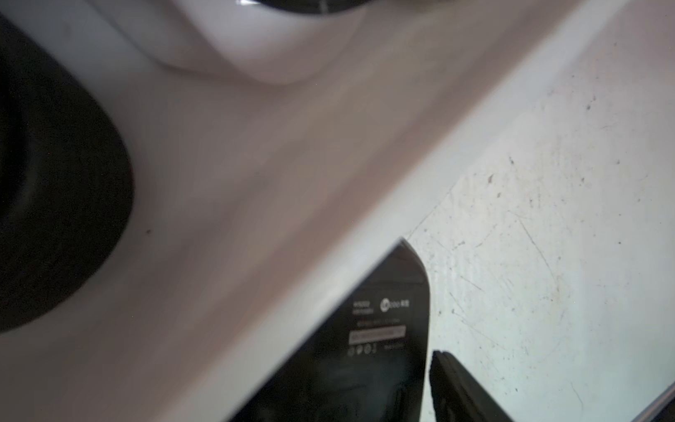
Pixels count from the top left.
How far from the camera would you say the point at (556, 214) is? 147 mm.
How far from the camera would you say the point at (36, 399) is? 77 mm.
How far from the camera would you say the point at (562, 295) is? 160 mm.
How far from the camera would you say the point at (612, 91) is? 149 mm.
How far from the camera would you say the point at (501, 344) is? 147 mm.
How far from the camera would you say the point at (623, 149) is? 161 mm.
